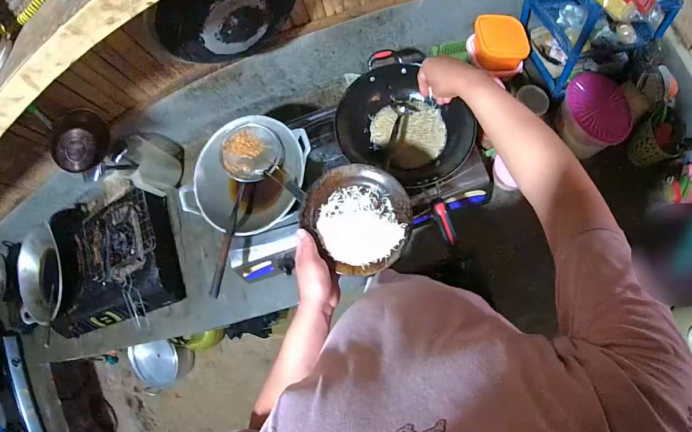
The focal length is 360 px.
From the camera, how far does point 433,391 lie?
10.54 inches

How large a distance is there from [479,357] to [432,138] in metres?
0.640

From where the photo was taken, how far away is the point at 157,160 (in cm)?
99.2

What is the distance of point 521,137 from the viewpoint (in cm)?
42.3

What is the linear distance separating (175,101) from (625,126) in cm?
123.7

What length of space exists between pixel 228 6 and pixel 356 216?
1.444 feet

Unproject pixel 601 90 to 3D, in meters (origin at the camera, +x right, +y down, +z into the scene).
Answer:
(0.687, -0.344, 0.734)

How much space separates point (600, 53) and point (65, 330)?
2.106 meters

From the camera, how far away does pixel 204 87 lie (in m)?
0.866

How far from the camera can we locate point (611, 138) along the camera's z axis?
72.5cm

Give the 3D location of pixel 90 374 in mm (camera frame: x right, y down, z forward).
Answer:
(-1746, 1063, 1753)

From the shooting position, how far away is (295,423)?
28.5cm

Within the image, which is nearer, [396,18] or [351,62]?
[396,18]

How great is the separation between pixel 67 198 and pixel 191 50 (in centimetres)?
96.9

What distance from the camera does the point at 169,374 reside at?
4.878ft

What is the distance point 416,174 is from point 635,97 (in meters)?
0.699

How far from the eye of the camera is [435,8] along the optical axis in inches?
32.19

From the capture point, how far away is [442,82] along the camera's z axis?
1.721ft

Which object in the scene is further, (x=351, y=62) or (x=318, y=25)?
(x=351, y=62)

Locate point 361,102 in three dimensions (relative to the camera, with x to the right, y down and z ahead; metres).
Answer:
(0.035, -0.270, 0.814)
